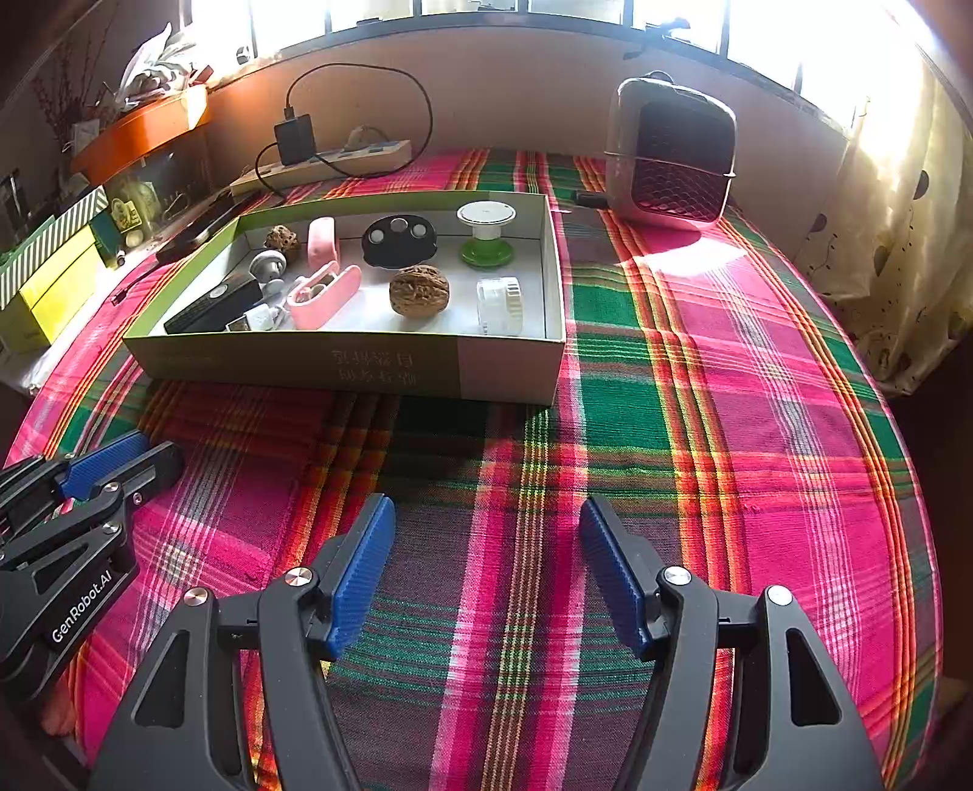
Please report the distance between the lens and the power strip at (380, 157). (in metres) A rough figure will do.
0.35 m.
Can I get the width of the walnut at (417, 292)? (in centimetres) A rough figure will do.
3 cm.
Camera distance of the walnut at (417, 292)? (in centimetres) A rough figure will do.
17 cm.
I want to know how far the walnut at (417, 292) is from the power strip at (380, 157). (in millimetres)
312 mm.
